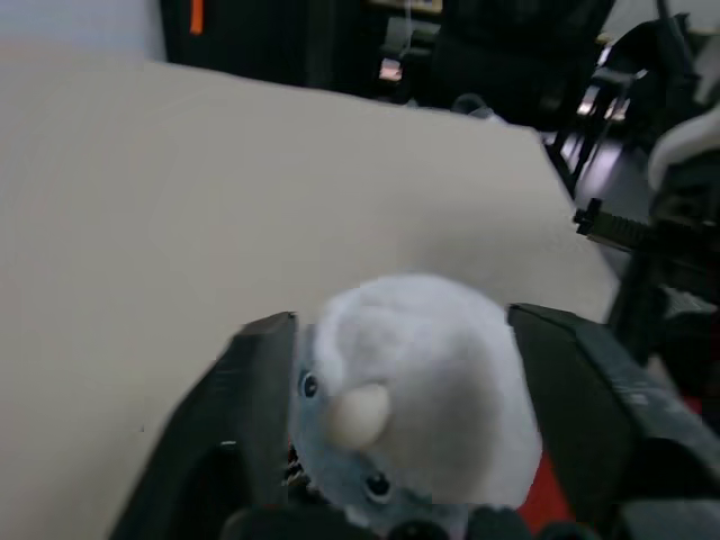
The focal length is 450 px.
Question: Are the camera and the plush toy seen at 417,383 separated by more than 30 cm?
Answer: No.

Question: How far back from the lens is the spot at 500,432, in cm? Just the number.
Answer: 9.9

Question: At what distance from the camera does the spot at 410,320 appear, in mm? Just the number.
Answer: 117

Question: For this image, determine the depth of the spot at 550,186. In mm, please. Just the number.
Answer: 380

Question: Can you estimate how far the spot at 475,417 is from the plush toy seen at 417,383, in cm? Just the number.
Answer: 1.5

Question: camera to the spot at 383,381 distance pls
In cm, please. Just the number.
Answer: 10.8

